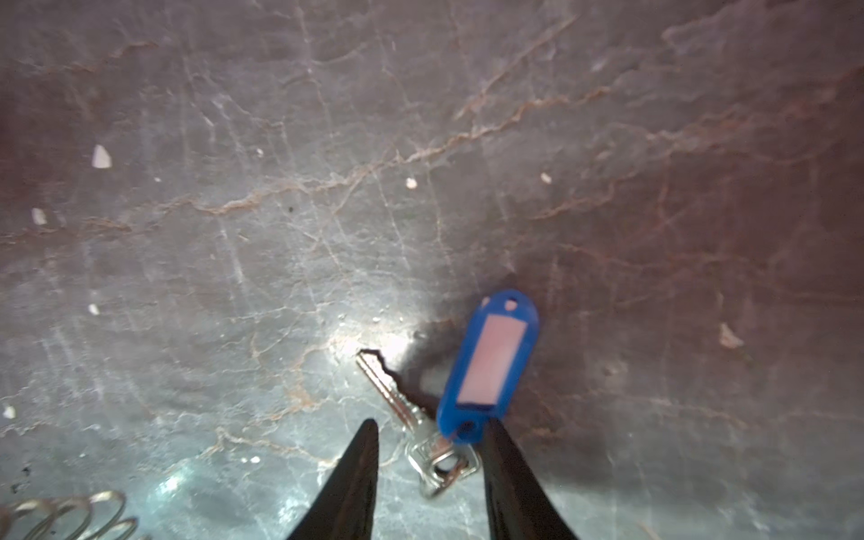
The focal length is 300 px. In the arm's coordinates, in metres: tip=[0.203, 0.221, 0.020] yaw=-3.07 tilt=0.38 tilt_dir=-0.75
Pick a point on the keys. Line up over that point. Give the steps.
Keys: pixel (492, 365)
Spot straight below the gripper: (433, 425)
Offset right in the image ≈ 0.019 m
Offset up in the image ≈ 0.023 m
Image right, in the arm's axes = (cos(yaw), sin(yaw)) = (cos(-3.07), sin(-3.07)) = (-0.997, -0.072)
Image up, in the arm's axes = (-sin(yaw), cos(yaw)) = (0.072, -0.997)
Move = offset right × image right + offset up × image up = 0.019 × (-0.997, -0.072) + 0.023 × (0.072, -0.997) = (-0.017, -0.024) m
Target = tip + move = (0.203, 0.221) + (-0.017, -0.024) = (0.186, 0.197) m
Distance to move = √((-0.017)² + (-0.024)²) = 0.029 m
Lined up before the move (within 0.02 m)? 0.029 ≥ 0.02, so no
